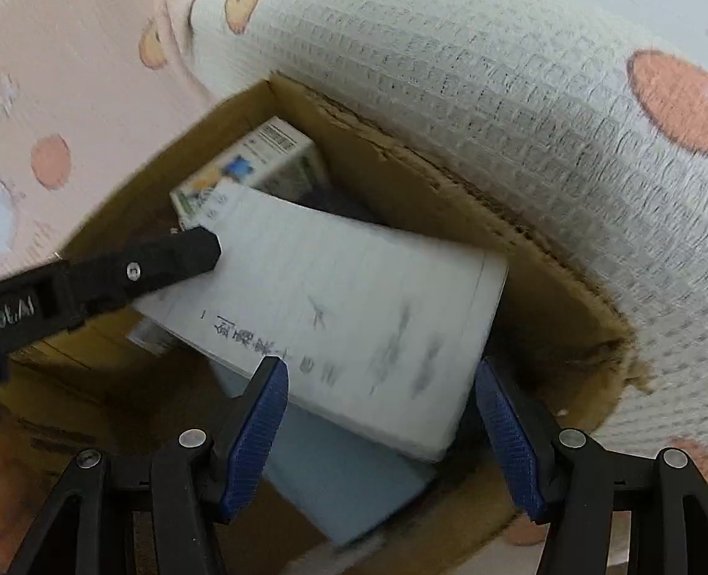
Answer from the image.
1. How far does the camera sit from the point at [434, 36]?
4.4 in, roughly.
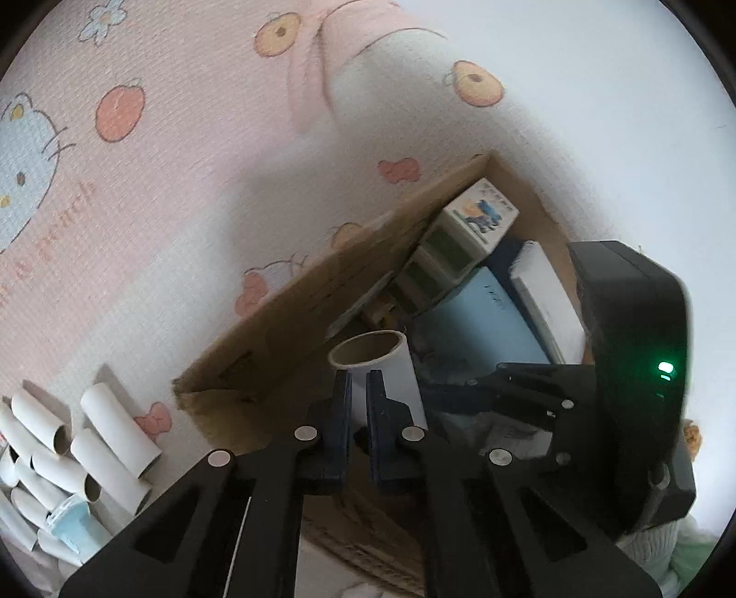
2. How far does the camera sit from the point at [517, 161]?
8.2 in, roughly.
